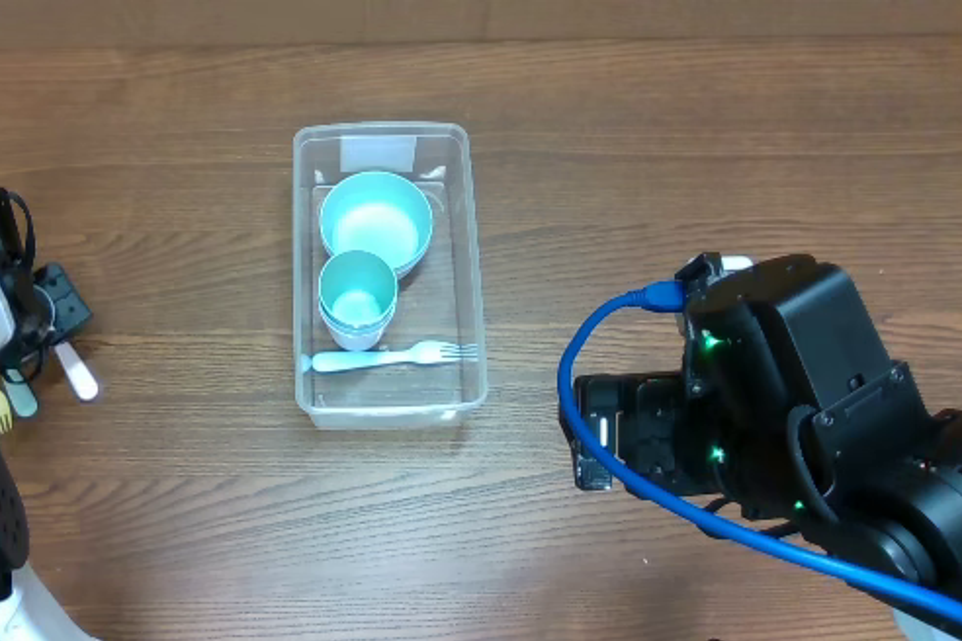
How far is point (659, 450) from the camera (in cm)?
48.7
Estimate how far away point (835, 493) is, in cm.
36.6
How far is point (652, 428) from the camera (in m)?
0.485
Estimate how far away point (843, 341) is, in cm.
36.2
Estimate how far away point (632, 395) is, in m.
0.481
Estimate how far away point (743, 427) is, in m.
0.436
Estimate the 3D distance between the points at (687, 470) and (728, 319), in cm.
12.9
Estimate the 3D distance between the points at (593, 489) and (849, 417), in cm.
16.9
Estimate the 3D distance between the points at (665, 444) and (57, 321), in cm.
59.0
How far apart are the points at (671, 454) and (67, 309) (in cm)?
59.2
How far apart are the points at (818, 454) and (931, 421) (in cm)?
5.4
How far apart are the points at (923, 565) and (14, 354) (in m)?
0.755
